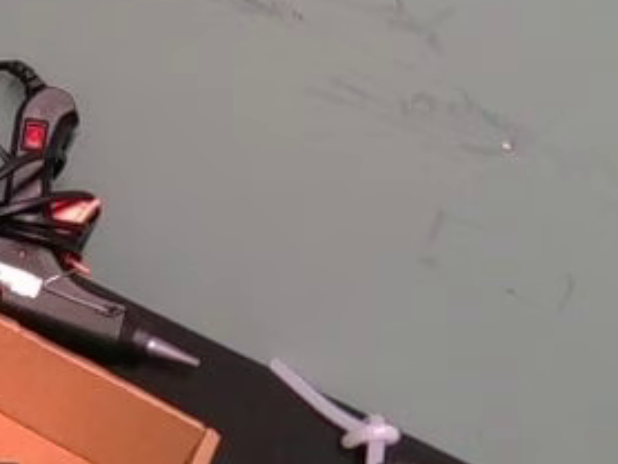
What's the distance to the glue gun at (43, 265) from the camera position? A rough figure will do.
about 0.38m

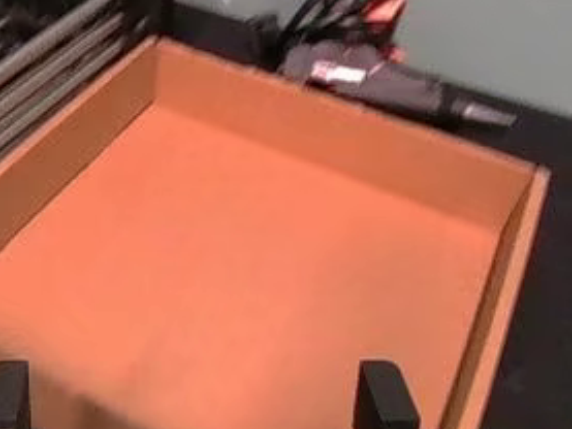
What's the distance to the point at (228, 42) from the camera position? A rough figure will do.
about 0.50m

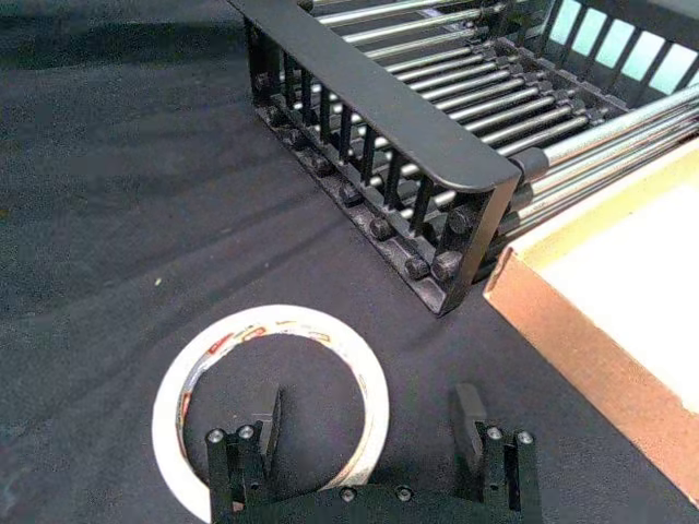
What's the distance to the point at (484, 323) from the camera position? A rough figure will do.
about 0.21m

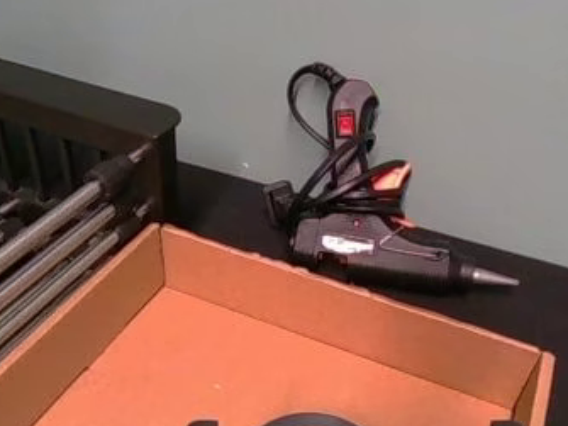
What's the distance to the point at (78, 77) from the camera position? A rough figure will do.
about 0.48m

